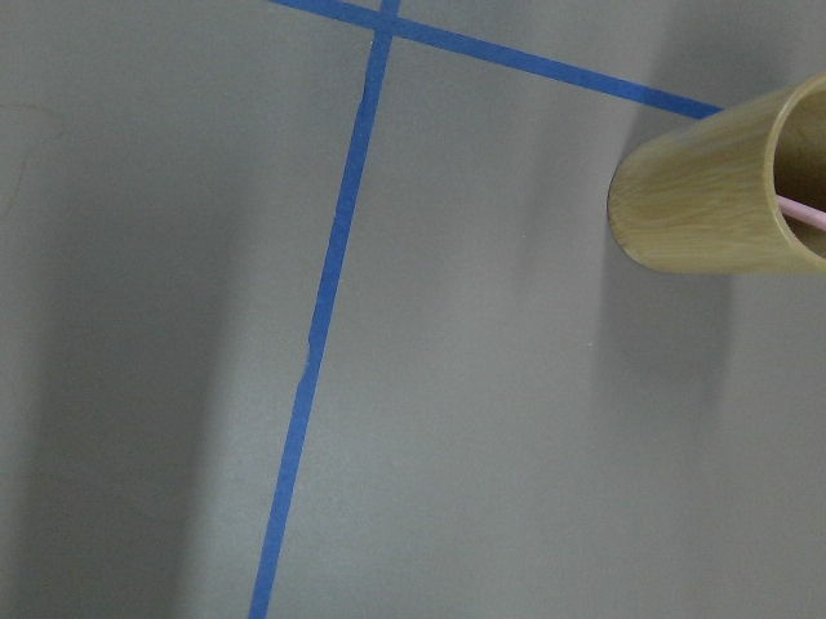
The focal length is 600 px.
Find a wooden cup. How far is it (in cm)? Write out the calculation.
Location: (692, 196)
Edges: (716, 114), (716, 272)
Size in the image = 272 - 114 = 158 px
Actual size ≈ 7.6 cm
Depth = focal length · actual size / size in the image = 600 · 7.6 / 158 = 28.9 cm
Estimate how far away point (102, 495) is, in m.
0.330
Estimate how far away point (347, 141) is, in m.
0.333
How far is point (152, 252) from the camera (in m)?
0.324
